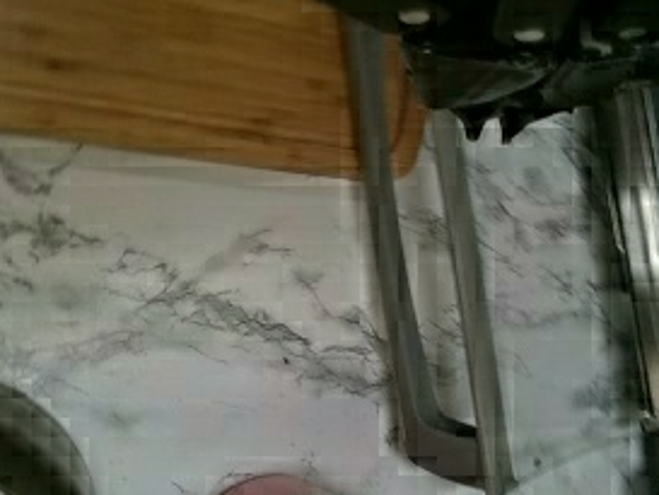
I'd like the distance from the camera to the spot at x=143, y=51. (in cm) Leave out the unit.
40.8
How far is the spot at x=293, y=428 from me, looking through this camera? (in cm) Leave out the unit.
43.5
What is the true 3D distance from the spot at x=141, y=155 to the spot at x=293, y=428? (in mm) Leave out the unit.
178
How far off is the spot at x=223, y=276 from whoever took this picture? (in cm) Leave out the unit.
42.9
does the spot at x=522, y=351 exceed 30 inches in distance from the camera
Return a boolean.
False
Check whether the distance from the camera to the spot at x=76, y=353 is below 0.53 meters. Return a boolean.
True
